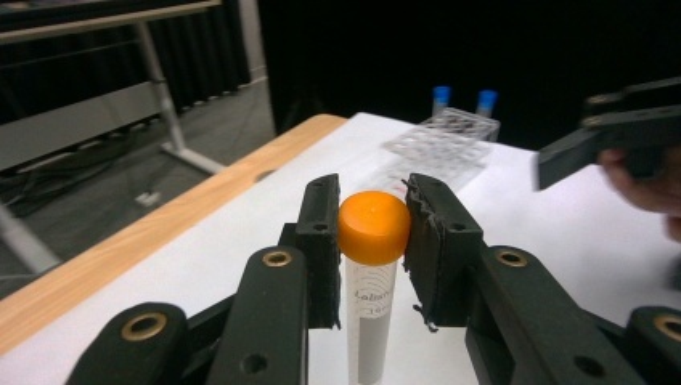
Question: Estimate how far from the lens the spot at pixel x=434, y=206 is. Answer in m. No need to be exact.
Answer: 0.08 m

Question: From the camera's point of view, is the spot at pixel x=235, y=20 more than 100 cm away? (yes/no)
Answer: yes

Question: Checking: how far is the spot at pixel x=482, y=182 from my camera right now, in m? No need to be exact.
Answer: 0.48 m

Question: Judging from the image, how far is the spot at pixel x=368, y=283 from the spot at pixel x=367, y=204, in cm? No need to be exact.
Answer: 2 cm

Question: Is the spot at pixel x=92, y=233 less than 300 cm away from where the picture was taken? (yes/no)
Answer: yes

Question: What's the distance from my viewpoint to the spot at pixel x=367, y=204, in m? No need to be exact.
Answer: 0.09 m

